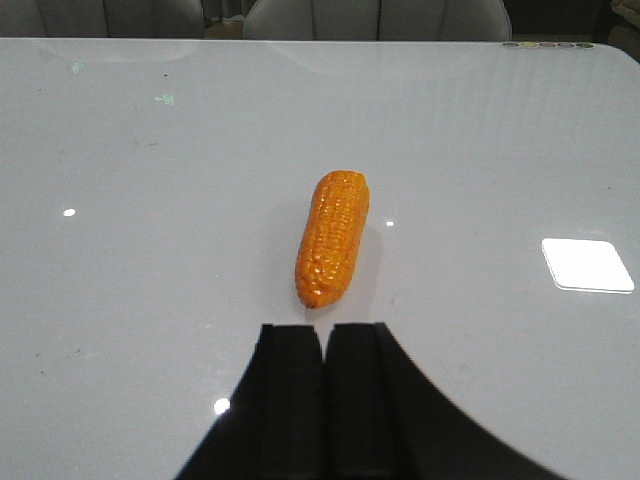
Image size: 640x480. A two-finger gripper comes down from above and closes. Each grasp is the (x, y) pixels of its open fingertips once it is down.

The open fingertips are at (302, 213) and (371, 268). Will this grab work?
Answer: Yes

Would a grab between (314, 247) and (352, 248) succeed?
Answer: No

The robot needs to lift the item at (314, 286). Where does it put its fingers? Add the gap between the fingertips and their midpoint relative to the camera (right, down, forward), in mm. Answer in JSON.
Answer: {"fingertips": [[292, 243], [374, 251]], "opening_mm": 61, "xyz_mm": [12, 14, 359]}

